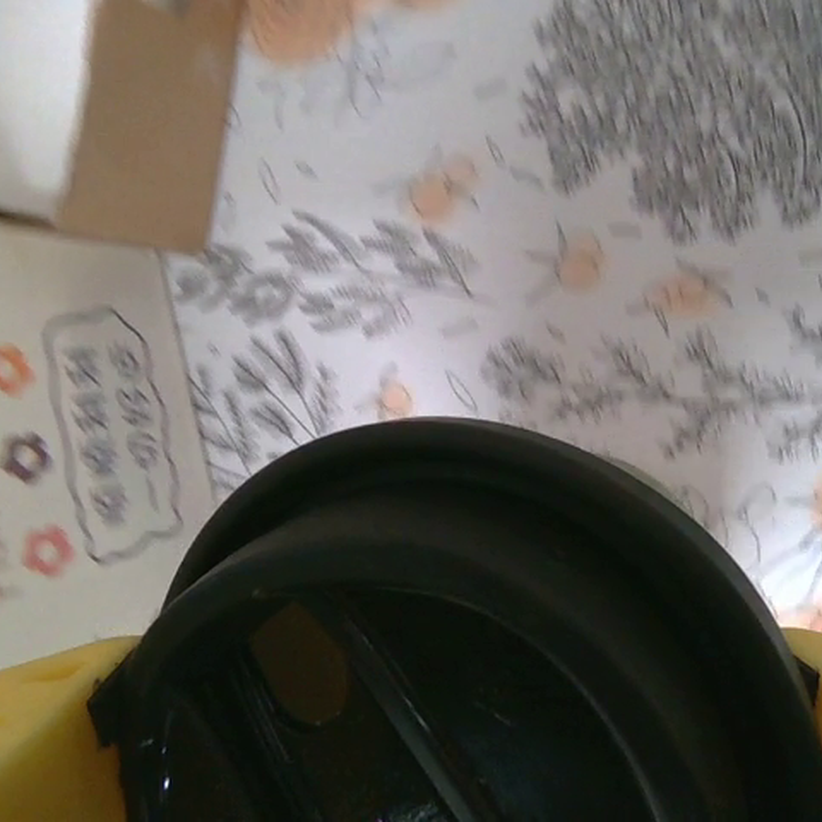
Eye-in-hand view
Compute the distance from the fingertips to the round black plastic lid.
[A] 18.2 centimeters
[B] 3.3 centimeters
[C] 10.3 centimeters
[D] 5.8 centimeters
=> B
